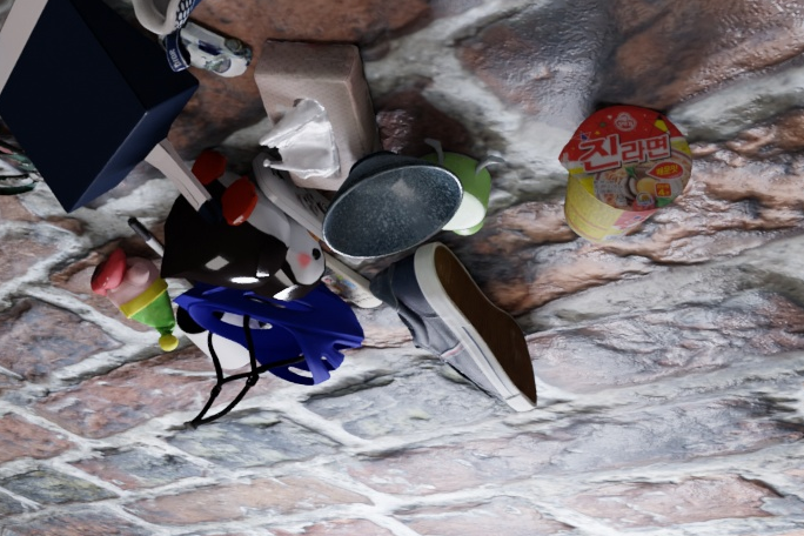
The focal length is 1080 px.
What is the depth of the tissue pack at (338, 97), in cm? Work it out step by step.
Edge pixels: (316, 42), (316, 189)
Real size across the line of sight ≈ 13.8 cm
Size in pixels = 189 − 42 = 147 px
Depth = focal length × real size / size in pixels = 1080 × 13.8 / 147 = 101.4 cm
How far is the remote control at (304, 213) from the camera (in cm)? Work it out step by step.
Edge pixels: (253, 161), (368, 260)
Real size across the line of sight ≈ 15.7 cm
Size in pixels = √((368 − 253)² + (260 − 161)²) = 152 px
Depth = focal length × real size / size in pixels = 1080 × 15.7 / 152 = 111.6 cm
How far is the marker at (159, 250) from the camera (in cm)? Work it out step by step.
Edge pixels: (130, 216), (184, 290)
Real size across the line of sight ≈ 11.4 cm
Size in pixels = √((184 − 130)² + (290 − 216)²) = 92 px
Depth = focal length × real size / size in pixels = 1080 × 11.4 / 92 = 133.8 cm
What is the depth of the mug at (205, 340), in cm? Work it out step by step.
Edge pixels: (171, 294), (261, 328)
Real size across the line of sight ≈ 12.6 cm
Size in pixels = √((261 − 171)² + (328 − 294)²) = 96 px
Depth = focal length × real size / size in pixels = 1080 × 12.6 / 96 = 141.8 cm
